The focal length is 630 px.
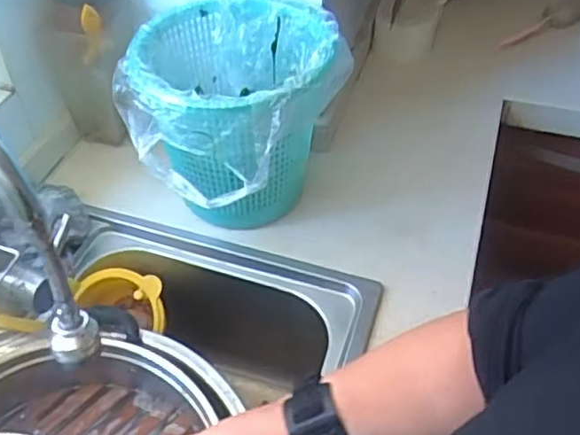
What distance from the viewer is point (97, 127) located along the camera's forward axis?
91.6cm

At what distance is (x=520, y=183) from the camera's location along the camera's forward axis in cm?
114.2

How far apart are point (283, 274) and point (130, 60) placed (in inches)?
11.98

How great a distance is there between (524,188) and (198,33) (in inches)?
26.10

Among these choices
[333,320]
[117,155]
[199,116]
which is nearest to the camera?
[199,116]

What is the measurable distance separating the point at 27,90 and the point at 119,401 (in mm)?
422

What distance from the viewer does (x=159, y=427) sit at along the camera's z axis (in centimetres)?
71.1

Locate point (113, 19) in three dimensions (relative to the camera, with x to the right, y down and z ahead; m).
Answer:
(-0.235, -0.263, 0.811)

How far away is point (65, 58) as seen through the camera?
0.820 meters

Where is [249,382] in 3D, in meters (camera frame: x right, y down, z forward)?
(-0.056, 0.222, 0.870)

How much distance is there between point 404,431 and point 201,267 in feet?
1.422

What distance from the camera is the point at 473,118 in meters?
0.995

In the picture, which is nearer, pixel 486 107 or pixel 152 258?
pixel 152 258

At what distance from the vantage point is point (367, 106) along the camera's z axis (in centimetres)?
123.4

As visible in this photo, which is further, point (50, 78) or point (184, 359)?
point (50, 78)

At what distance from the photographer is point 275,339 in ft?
2.679

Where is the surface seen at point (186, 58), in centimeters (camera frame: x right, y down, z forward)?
(-13.1, -20.2, 78.7)

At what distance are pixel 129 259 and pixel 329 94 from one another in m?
0.334

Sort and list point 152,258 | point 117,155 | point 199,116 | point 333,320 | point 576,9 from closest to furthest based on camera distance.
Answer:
point 199,116, point 333,320, point 152,258, point 117,155, point 576,9

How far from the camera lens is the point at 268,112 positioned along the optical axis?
63.4 centimetres

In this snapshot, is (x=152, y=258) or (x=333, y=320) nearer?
(x=333, y=320)

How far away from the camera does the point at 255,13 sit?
0.770m

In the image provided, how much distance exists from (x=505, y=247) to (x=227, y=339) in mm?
700
